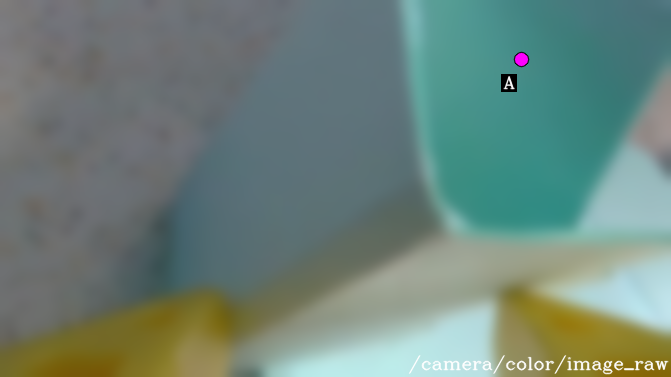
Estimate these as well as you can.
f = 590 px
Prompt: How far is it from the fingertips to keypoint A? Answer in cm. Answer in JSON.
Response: {"result_cm": 4.8}

